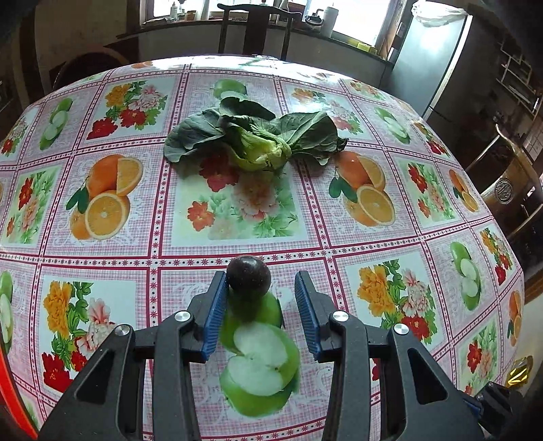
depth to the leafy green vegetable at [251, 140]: 154 millimetres.
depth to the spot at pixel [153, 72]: 201 millimetres.
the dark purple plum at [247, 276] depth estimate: 112 millimetres.
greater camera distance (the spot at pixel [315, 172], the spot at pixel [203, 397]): The spot at pixel [315, 172].
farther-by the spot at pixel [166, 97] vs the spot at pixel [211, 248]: 56 millimetres.
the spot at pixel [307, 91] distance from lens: 246 millimetres.
